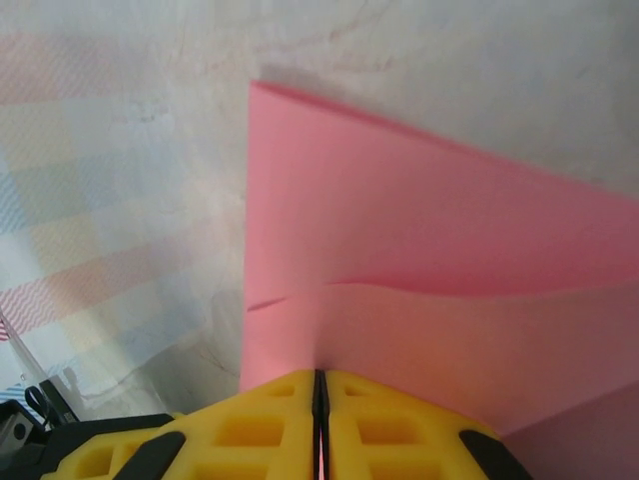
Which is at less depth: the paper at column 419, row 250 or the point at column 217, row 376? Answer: the paper at column 419, row 250
